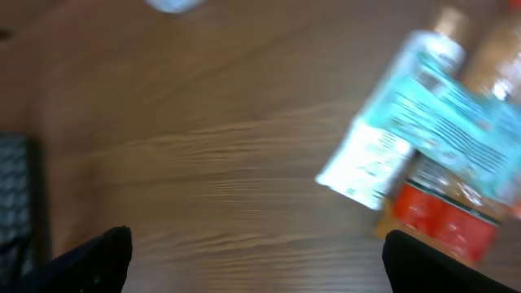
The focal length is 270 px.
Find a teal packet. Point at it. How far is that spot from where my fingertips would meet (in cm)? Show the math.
Where the fingertips would meet: at (257, 242), depth ≈ 9.5 cm
Teal packet: at (460, 126), depth ≈ 22.9 cm
Ahead = object depth − fingertip depth = 22.9 − 9.5 = 13.4 cm
Right of the fingertips ≈ 17.7 cm
Down from the fingertips ≈ -5.1 cm
Straight-line distance = √(ahead² + right² + down²) = √(13.4² + 17.7² + (-5.1)²) = 22.8 cm
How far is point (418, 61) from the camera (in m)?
0.244
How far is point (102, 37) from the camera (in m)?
0.556
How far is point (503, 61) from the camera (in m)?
0.235
